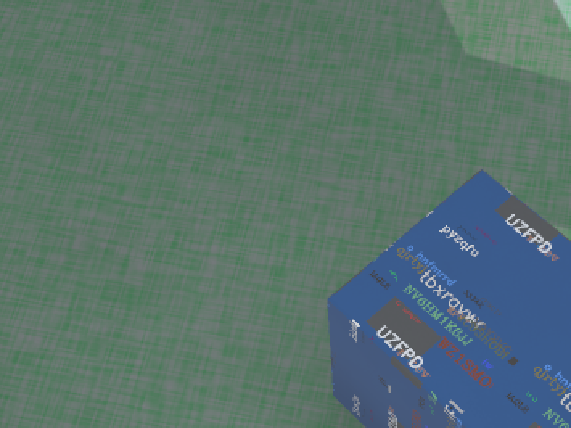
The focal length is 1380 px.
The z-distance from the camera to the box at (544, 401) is 402 millimeters.
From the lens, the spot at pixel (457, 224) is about 436 millimeters away.
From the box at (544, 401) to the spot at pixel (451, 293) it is 44 millimeters.
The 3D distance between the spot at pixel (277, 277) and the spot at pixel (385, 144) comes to 72 millimeters.
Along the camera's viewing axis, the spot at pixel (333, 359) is 459 millimeters out.
